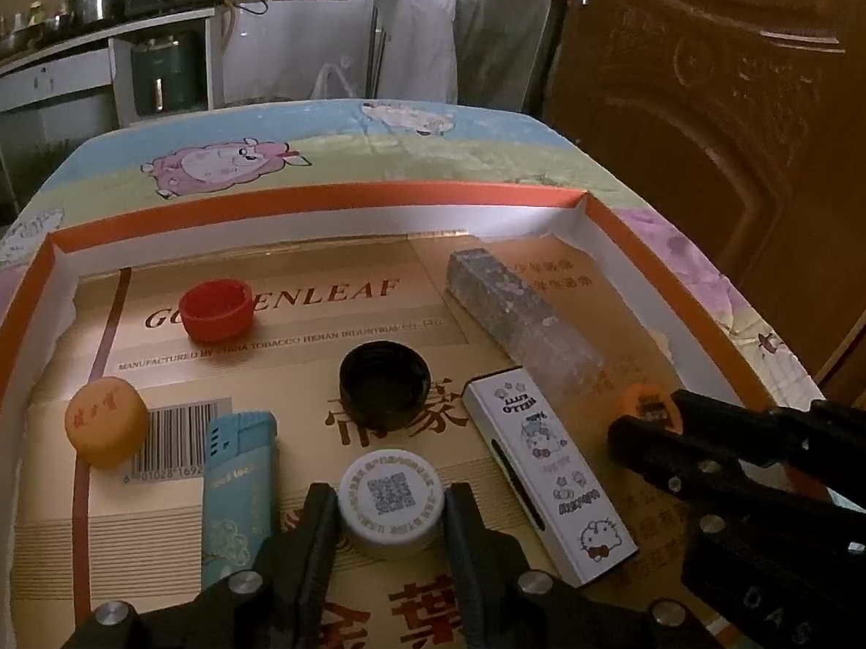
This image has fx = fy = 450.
Set the gripper width for the white cap @ (x=388, y=495): how wide is it? Answer: Measured across, the white cap @ (x=388, y=495) comes to 2.8 centimeters.
If I drew a straight line from the red cap @ (x=216, y=309) to the black round cap @ (x=383, y=379), how long would it be? Answer: A string stretched from the red cap @ (x=216, y=309) to the black round cap @ (x=383, y=379) would measure 7.5 centimeters.
will need to grip the black round cap @ (x=383, y=379), how wide is it Answer: The real-world width of the black round cap @ (x=383, y=379) is close to 2.9 centimeters.
Estimate depth: the red cap @ (x=216, y=309). Answer: The z-distance from the camera to the red cap @ (x=216, y=309) is 16.9 centimeters.
